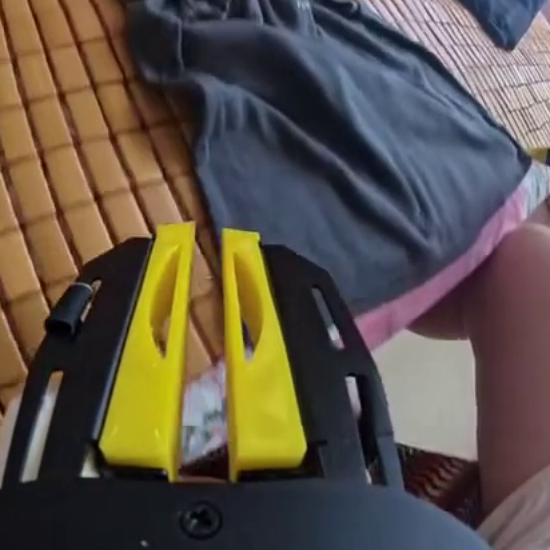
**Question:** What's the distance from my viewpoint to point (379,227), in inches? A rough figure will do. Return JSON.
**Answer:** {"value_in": 14}

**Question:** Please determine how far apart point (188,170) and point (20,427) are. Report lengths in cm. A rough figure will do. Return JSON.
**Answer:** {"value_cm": 24}

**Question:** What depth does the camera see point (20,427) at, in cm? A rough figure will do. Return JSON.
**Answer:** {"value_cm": 6}

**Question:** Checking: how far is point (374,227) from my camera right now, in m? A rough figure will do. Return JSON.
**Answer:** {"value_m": 0.34}

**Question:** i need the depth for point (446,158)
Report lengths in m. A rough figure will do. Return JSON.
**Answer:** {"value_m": 0.42}

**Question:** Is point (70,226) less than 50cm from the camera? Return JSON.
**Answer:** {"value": true}

